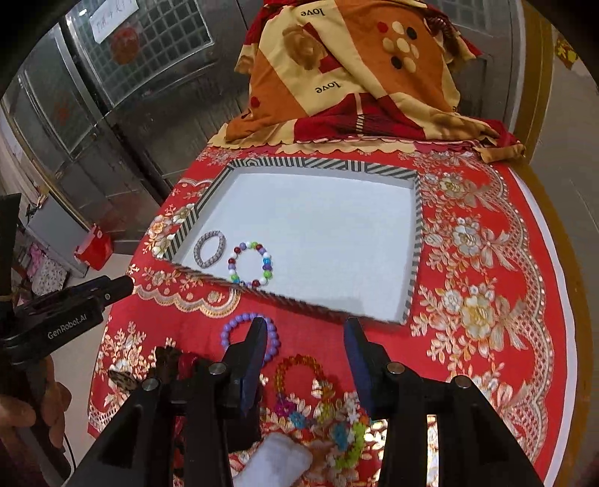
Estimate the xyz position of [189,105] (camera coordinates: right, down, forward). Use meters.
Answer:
(-0.433, -0.614, 0.650)

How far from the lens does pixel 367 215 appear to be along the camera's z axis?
0.302 metres

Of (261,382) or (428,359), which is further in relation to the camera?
(261,382)

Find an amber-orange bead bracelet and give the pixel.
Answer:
(298,375)

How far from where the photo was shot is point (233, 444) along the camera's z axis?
0.163 meters

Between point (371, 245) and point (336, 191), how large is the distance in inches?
4.39

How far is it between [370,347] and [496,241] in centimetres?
29.6

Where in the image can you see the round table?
(524, 300)

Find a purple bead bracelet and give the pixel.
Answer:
[273, 335]

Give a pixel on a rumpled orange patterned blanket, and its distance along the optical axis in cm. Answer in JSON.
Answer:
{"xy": [337, 75], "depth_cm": 39.5}

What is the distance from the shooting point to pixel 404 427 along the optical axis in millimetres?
49

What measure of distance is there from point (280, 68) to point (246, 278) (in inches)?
19.47

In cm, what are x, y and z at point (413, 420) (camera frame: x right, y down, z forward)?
(3.3, 4.5, 5.0)

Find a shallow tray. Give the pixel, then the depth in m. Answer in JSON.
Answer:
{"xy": [418, 240], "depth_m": 0.235}

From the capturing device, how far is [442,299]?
0.740 feet

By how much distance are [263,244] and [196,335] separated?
0.499 feet

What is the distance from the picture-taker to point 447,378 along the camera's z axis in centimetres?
18.2

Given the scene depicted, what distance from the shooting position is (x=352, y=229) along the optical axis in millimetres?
296

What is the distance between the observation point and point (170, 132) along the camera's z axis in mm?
766

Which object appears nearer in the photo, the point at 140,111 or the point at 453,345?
the point at 453,345

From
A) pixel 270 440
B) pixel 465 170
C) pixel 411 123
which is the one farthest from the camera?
pixel 411 123

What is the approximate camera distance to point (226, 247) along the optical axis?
32.4cm
